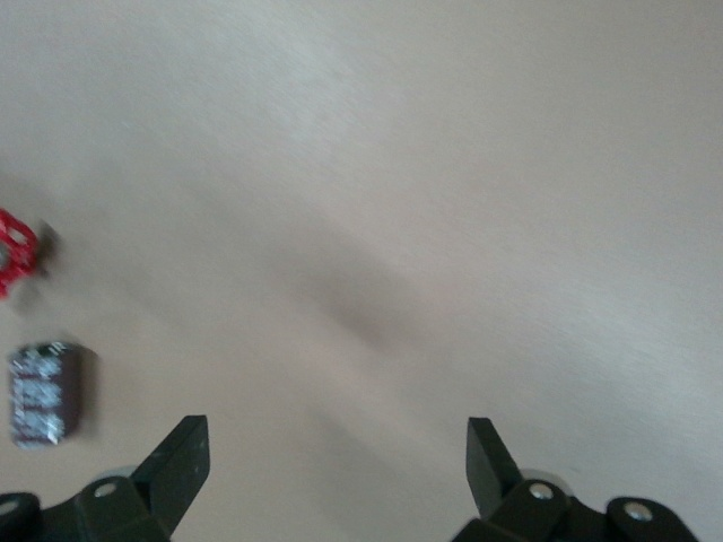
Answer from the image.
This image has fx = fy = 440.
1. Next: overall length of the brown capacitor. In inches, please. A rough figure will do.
2 inches
